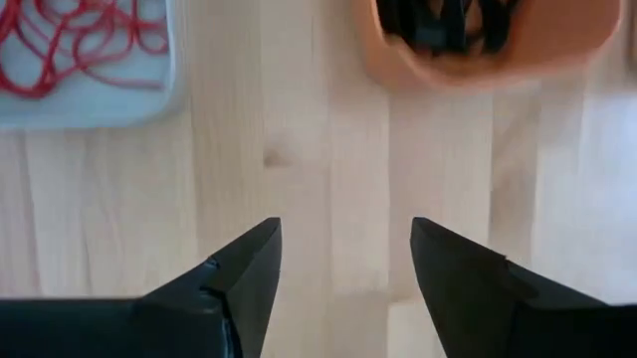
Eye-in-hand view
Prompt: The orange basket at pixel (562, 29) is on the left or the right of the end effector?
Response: Right.

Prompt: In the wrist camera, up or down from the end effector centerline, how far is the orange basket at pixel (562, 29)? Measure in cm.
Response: Up by 7 cm.

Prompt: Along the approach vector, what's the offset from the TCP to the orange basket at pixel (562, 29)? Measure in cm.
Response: 14 cm.

